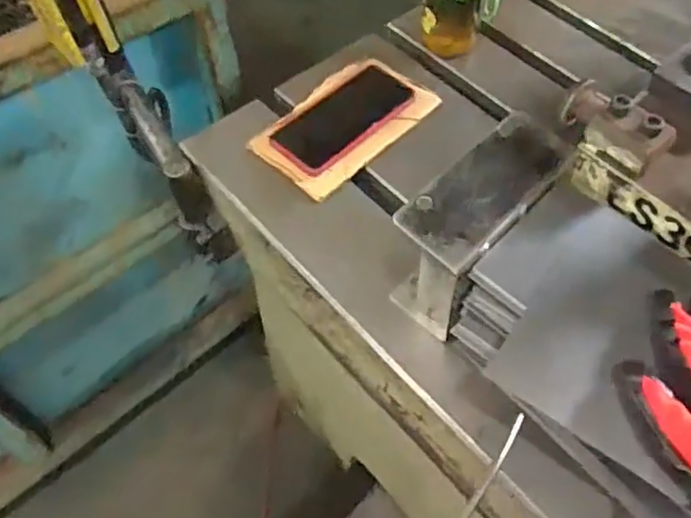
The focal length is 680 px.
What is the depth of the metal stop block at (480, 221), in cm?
59.6
